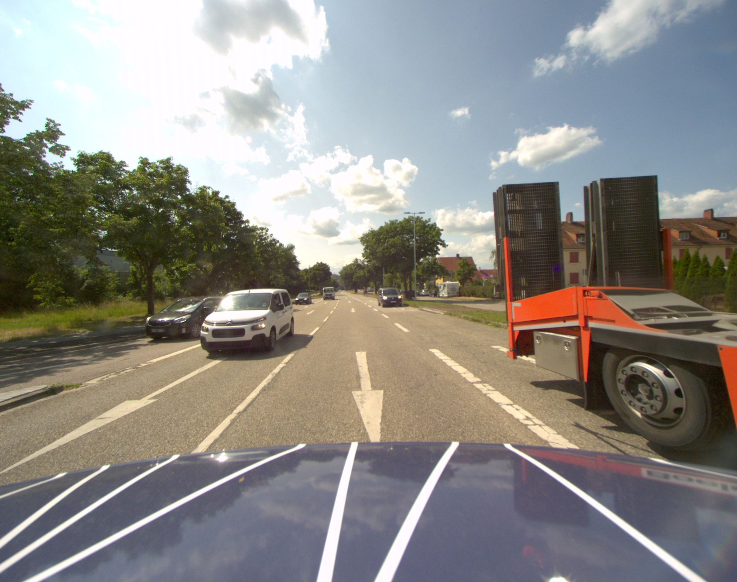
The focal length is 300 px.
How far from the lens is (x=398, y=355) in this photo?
25.0 ft

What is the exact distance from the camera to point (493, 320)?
13037 millimetres

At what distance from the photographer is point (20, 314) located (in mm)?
20685

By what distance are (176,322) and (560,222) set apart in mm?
11856

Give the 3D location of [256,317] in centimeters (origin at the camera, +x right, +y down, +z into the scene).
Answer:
(-305, 71, 789)

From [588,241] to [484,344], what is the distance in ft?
13.9

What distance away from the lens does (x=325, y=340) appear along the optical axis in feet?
33.5

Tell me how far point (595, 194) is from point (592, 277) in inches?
52.6

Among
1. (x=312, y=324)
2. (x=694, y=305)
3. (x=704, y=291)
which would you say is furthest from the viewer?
(x=704, y=291)

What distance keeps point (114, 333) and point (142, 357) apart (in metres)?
7.19

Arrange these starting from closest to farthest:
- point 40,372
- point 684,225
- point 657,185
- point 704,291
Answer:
point 657,185, point 40,372, point 704,291, point 684,225

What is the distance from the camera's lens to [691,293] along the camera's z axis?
20778mm

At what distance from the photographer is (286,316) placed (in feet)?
32.8

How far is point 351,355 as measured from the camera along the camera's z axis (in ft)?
25.6

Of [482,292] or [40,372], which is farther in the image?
[482,292]

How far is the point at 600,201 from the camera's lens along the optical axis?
16.0 feet

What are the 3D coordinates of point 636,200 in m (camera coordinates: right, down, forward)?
(4.16, -1.40, 4.85)

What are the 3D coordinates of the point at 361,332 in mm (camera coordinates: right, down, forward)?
(-328, 1688, 12037)

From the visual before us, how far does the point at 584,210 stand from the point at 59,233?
59.1ft

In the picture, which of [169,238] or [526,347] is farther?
[169,238]

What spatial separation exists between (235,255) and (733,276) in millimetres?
36908

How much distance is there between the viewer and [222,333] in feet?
23.6

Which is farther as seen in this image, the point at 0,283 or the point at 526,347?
the point at 0,283
